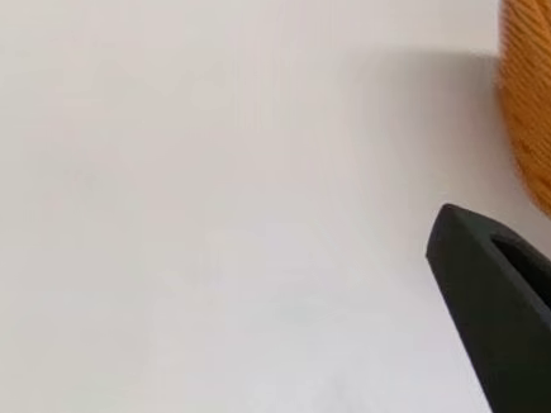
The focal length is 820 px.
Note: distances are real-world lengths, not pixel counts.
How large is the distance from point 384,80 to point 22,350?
0.302 m

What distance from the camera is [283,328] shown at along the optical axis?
1.290 feet

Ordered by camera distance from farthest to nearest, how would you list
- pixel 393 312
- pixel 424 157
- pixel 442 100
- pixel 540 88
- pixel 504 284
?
pixel 442 100 → pixel 424 157 → pixel 540 88 → pixel 393 312 → pixel 504 284

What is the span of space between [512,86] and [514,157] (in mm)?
40

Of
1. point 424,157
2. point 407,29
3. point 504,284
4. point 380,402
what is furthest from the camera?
point 407,29

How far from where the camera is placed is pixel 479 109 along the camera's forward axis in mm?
548

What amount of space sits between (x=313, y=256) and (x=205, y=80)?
14.2 cm

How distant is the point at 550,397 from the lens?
0.337 ft

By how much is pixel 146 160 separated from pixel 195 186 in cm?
3.2

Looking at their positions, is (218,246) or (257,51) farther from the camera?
(257,51)

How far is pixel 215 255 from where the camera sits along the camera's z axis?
415 mm

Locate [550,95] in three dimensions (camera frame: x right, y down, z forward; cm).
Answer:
(12.9, -5.3, 44.7)

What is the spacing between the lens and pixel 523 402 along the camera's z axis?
109 mm

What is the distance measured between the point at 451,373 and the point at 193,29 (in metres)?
0.274

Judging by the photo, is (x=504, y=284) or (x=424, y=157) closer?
(x=504, y=284)

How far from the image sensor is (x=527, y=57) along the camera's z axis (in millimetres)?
477

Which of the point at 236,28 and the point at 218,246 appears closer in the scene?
the point at 218,246

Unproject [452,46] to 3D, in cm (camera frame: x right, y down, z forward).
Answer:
(11.1, -10.4, 59.0)

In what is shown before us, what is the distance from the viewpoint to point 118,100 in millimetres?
478

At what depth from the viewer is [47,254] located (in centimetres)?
38.9

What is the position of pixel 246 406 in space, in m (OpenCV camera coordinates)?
(-0.013, 0.087, 0.359)

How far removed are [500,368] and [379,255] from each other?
0.328 metres

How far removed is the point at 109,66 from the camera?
1.635 feet
